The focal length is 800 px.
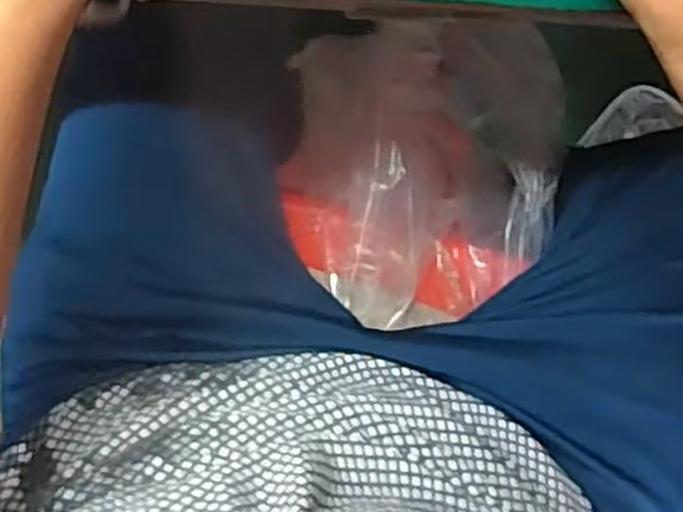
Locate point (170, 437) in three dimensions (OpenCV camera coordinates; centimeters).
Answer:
(-7.8, 7.9, 37.3)

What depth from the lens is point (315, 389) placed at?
401 mm

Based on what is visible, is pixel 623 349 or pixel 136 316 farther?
pixel 623 349

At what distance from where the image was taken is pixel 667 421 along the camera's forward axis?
0.501 m

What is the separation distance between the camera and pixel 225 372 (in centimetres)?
41.5

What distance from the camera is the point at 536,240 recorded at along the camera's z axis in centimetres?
60.3

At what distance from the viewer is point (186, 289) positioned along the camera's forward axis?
45.1 cm

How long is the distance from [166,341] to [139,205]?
77mm

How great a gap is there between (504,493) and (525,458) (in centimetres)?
3.7

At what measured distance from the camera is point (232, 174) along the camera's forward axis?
0.474 m

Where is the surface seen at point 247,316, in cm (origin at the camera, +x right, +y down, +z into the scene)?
(-5.5, 3.2, 46.3)

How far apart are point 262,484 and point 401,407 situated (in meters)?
0.103

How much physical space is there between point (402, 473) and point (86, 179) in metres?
0.233

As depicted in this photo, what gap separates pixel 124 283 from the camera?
1.441ft

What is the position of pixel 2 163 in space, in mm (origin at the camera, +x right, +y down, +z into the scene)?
(-114, -31, 259)

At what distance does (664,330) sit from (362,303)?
184 millimetres

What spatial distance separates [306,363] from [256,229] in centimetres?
9.8

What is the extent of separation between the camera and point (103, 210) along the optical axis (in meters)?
0.446

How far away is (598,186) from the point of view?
1.969 ft
